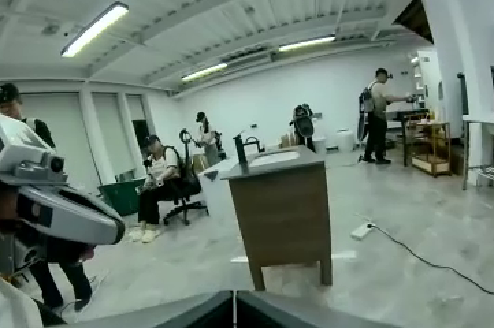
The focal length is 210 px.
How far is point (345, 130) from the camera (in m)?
4.465
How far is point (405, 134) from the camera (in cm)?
258.8
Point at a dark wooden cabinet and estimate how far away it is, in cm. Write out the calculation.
Pixel: (282, 220)
Edges: (238, 225), (329, 215)
Apparent size = √((329 − 238)² + (225 − 215)²) = 92 px
Physical size ≈ 45.7 cm
Distance = focal length × physical size / apparent size = 210 × 45.7 / 92 = 104.3 cm
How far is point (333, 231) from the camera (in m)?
1.619
